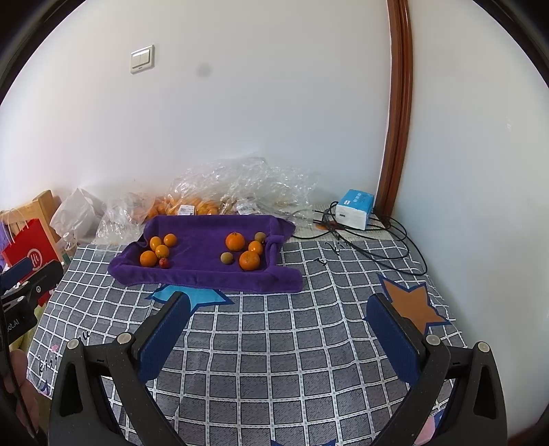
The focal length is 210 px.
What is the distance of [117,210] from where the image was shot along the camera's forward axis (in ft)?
1.59

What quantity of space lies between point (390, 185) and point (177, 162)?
2.333ft

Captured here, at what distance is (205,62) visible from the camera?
43.2 cm

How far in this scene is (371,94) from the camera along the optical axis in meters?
0.51

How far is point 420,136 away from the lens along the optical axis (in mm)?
465

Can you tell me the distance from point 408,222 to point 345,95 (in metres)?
0.44

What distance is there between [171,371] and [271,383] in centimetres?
14.7

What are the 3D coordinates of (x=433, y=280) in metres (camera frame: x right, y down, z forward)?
(0.412, 0.124, 0.442)

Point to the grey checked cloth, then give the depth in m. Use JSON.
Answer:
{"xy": [275, 343], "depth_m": 0.290}

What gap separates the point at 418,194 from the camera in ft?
1.69

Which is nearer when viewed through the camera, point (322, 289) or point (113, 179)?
point (322, 289)

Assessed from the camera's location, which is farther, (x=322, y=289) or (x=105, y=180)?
(x=105, y=180)

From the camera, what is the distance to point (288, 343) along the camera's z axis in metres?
0.29

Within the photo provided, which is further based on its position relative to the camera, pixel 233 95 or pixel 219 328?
pixel 233 95

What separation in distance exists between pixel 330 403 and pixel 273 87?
711 mm

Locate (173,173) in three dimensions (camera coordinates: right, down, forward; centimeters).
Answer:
(-34.7, -19.9, 61.2)

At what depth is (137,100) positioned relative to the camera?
45.8cm

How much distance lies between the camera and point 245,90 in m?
0.50
